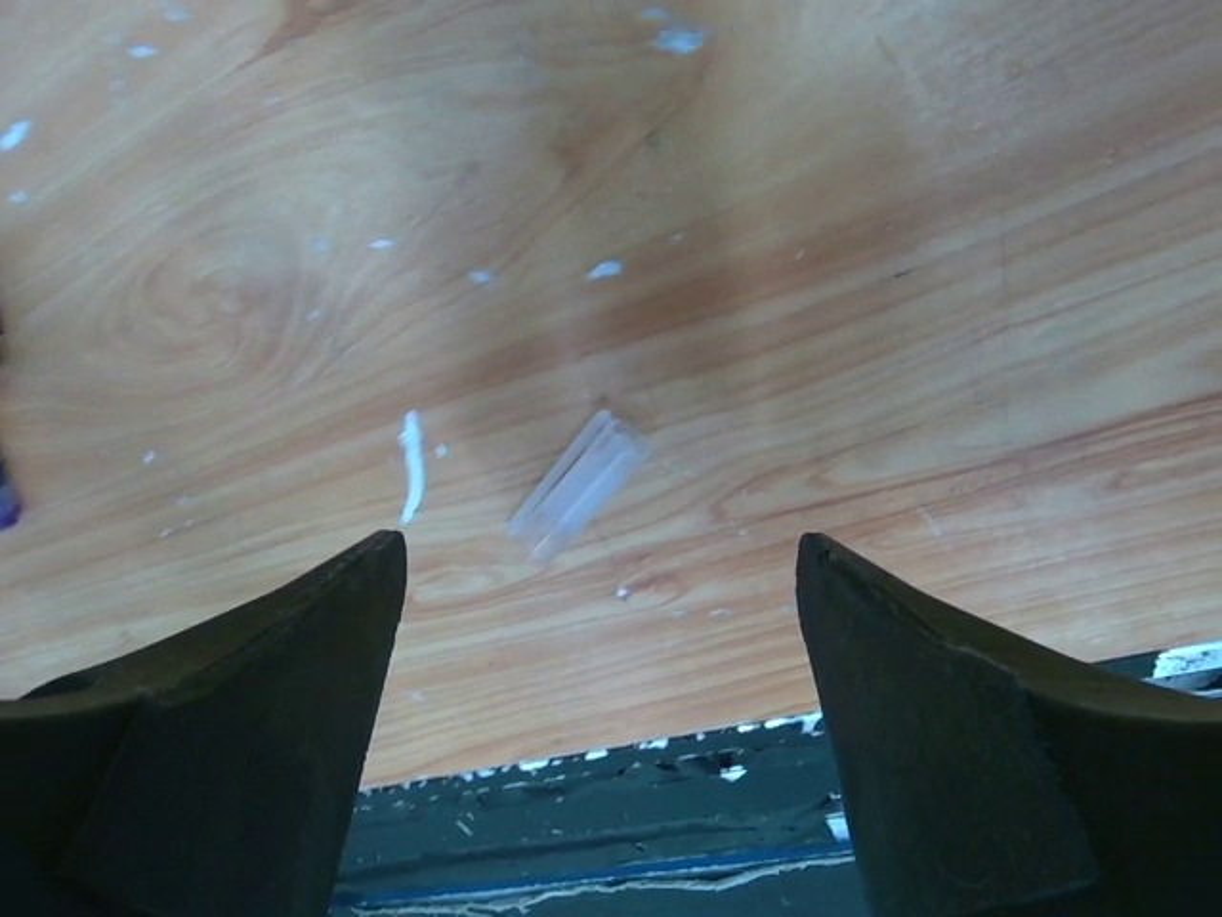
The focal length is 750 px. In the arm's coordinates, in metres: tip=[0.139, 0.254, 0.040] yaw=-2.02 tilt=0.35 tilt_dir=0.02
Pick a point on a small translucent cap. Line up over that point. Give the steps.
Small translucent cap: at (608, 449)
Spot straight below the gripper: (599, 471)
Offset right in the image: about 0.001 m
Offset up in the image: about 0.006 m
Image right, in the arm's axes = (cos(yaw), sin(yaw)) = (cos(-2.02), sin(-2.02)) = (-0.434, -0.901)
Image up, in the arm's axes = (-sin(yaw), cos(yaw)) = (0.901, -0.434)
Move = offset right * image right + offset up * image up = 0.001 * (-0.434, -0.901) + 0.006 * (0.901, -0.434) = (0.005, -0.004) m
New position = tip + move = (0.139, 0.254) + (0.005, -0.004) = (0.144, 0.250) m
Length of the move = sqrt(0.005^2 + (-0.004)^2) = 0.006 m
Lined up already (within 0.02 m)? 0.006 < 0.02, so yes
